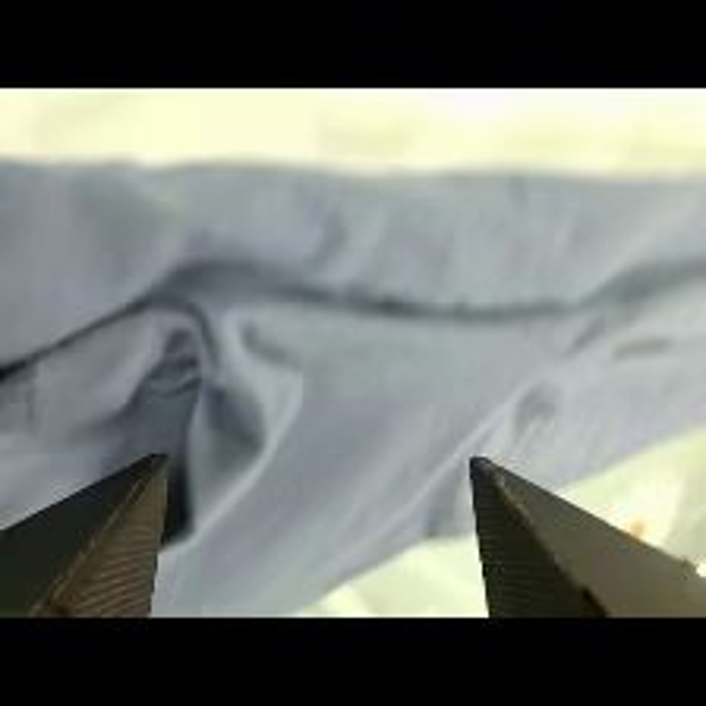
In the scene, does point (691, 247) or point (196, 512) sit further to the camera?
point (691, 247)

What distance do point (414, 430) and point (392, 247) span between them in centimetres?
8.9

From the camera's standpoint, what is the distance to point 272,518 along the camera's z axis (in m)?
0.29

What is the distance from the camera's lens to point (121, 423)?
0.23 metres

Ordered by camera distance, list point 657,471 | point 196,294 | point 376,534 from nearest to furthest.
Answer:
point 196,294, point 376,534, point 657,471

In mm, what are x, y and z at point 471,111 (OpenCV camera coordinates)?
(48, -85, 254)

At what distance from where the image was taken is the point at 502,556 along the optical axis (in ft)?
0.34

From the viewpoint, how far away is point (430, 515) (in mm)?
355

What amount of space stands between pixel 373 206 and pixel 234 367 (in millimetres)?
69

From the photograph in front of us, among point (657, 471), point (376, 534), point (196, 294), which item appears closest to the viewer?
point (196, 294)

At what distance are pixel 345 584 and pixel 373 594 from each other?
2.5 centimetres

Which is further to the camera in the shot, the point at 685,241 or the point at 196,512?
the point at 685,241

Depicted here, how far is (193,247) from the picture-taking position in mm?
215

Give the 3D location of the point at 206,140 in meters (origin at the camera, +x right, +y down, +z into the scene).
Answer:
(-0.033, -0.060, 0.202)

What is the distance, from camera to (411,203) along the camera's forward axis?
0.844 ft

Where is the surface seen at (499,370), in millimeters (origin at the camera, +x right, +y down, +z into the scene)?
(75, 2, 335)

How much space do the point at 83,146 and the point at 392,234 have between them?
111 millimetres

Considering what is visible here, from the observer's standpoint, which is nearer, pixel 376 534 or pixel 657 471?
pixel 376 534

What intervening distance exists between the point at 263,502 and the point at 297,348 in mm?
64

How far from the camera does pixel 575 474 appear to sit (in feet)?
1.40

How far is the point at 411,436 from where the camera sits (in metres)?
0.32

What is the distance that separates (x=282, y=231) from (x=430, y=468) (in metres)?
0.15

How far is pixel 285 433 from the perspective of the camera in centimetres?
27.2
